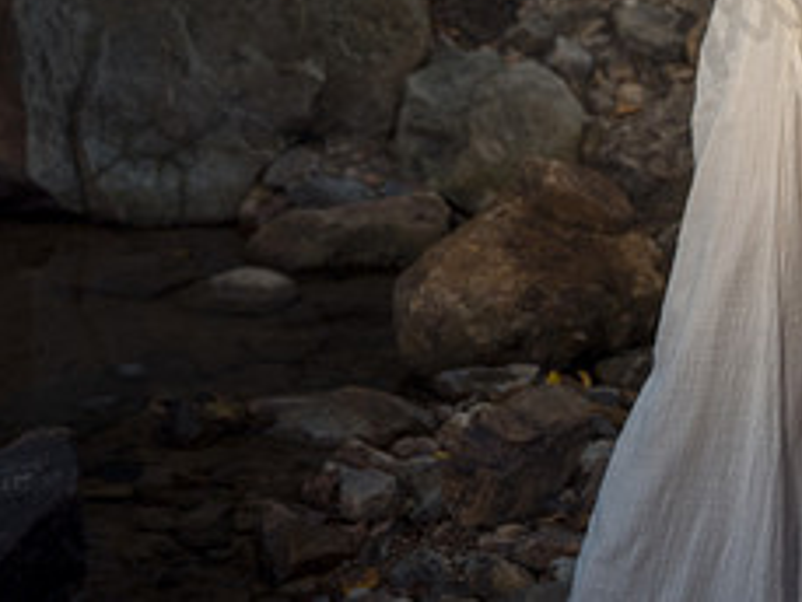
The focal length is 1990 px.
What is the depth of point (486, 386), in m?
5.145
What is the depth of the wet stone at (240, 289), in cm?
580.1
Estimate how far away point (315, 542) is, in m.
4.305
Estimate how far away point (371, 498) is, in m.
4.492
